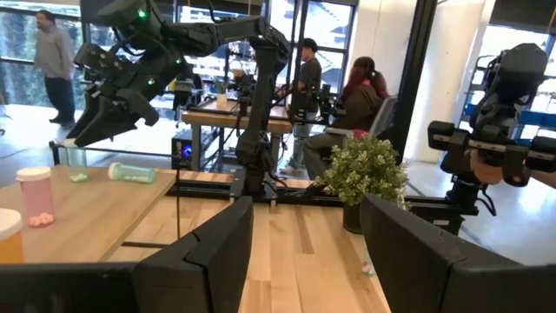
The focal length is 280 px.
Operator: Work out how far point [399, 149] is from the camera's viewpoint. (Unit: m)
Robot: 0.723 m
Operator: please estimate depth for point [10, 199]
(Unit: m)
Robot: 0.345 m
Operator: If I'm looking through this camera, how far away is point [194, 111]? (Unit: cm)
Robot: 206.2 cm
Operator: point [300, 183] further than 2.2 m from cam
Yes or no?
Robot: No
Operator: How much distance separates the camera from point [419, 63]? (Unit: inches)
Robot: 26.8 in
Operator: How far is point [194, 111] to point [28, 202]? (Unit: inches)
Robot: 72.8 in
